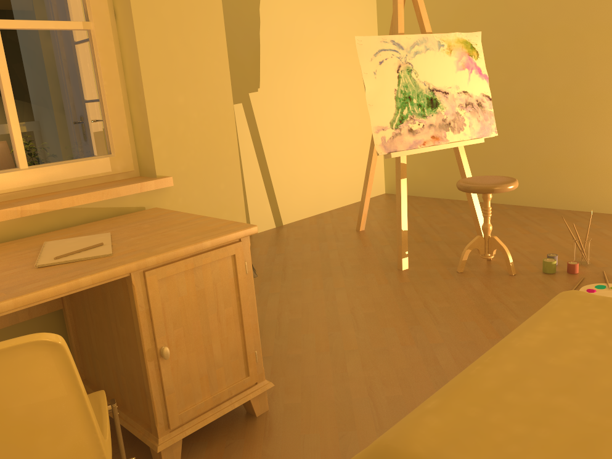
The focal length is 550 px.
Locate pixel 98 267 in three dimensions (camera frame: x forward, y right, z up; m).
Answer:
(1.54, -0.59, -0.11)

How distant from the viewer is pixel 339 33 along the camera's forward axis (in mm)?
5090

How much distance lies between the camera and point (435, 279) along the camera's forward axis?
3256 mm

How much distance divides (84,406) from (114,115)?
156 cm

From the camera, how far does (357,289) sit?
126 inches

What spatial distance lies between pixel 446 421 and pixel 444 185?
436 cm

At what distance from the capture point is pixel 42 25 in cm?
210

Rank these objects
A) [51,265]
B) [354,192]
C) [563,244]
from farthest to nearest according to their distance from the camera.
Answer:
[354,192]
[563,244]
[51,265]

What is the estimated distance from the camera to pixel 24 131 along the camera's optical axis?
2117 millimetres

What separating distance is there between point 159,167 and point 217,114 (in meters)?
0.39

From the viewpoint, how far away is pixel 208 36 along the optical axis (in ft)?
8.11

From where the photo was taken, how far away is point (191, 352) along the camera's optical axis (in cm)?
178

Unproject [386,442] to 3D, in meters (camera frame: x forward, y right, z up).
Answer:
(1.17, 0.17, -0.45)

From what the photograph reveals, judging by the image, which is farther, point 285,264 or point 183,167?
point 285,264

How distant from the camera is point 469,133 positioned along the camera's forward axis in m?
3.66

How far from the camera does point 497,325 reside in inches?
102

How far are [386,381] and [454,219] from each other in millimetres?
2663

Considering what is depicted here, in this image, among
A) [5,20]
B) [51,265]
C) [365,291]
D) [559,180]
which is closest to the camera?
[51,265]

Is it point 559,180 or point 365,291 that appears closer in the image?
point 365,291

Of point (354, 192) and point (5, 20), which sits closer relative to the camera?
point (5, 20)

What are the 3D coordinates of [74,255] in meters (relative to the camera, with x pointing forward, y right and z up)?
(1.66, -0.71, -0.08)

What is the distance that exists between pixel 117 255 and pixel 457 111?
2.66m

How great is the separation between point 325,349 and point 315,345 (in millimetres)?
70
